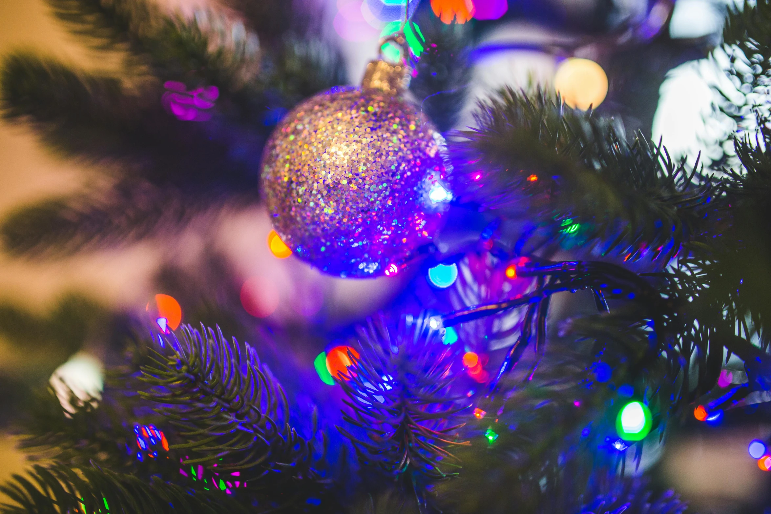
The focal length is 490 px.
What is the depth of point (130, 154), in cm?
20.6
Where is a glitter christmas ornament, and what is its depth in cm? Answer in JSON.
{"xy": [356, 176], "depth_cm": 14.3}
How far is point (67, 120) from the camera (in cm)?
18.9
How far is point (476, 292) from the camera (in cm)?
18.2
